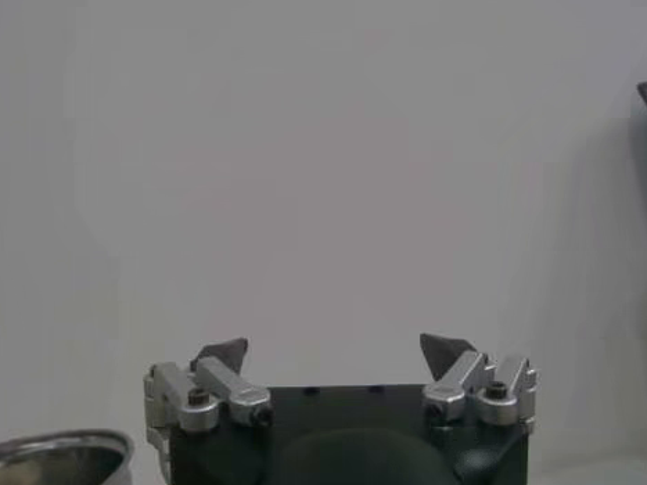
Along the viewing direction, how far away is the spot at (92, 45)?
Maybe 64.3 cm.
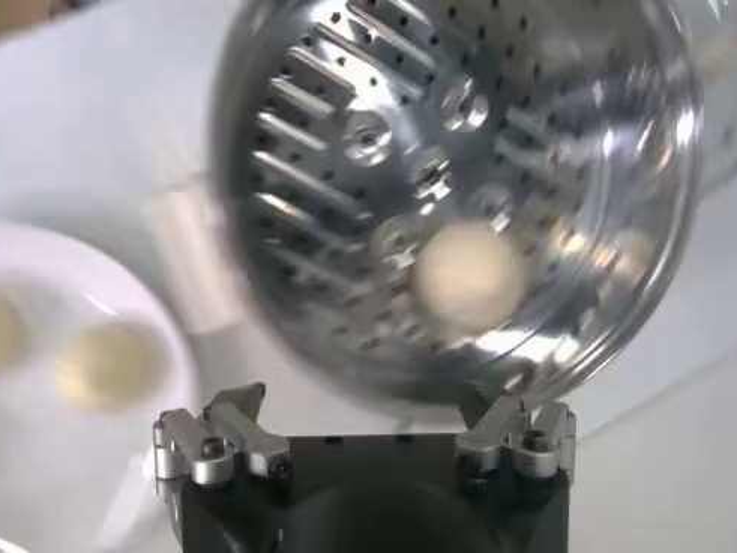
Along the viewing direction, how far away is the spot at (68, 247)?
Maybe 40.8 cm.
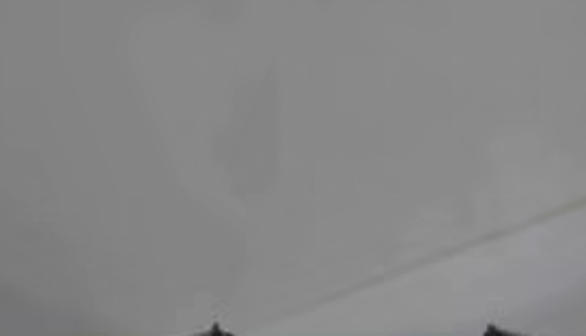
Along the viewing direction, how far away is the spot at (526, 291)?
Maybe 54.3 cm.
